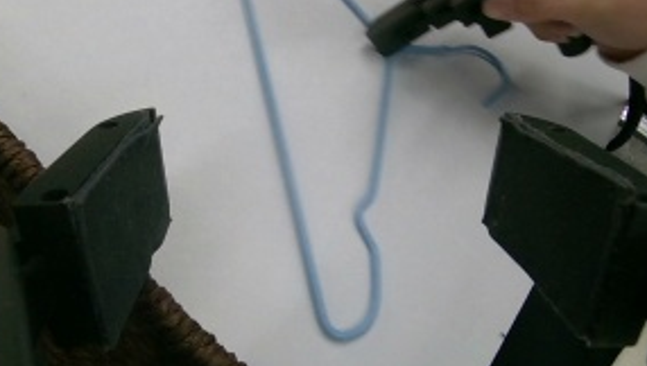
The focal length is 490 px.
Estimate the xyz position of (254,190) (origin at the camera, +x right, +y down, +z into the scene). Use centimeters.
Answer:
(-3.7, 0.4, 26.3)

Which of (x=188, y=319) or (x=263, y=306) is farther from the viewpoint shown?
(x=263, y=306)

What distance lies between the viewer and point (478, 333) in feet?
0.86

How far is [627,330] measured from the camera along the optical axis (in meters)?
0.09

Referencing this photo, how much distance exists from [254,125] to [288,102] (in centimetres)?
3.0

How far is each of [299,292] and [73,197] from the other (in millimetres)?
178

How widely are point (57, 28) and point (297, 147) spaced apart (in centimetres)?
15.6

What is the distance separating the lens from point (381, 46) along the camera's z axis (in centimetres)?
34.5

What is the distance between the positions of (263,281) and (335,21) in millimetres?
211

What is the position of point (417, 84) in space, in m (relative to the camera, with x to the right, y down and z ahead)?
(0.066, -0.070, 0.354)

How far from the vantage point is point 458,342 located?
0.26m

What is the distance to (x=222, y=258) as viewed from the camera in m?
0.24

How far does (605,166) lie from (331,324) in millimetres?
173

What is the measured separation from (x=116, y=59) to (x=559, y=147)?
0.843 feet

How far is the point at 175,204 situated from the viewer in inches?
9.59

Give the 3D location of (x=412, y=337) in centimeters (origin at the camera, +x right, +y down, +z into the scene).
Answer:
(4.5, 7.8, 24.8)

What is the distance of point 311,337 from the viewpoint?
9.08 inches

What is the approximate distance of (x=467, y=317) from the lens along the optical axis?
265mm

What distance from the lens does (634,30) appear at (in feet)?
0.98

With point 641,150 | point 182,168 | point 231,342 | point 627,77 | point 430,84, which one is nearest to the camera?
point 231,342

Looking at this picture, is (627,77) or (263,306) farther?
(627,77)

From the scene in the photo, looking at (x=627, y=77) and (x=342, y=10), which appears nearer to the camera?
(x=342, y=10)

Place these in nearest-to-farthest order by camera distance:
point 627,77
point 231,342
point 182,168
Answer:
point 231,342 → point 182,168 → point 627,77
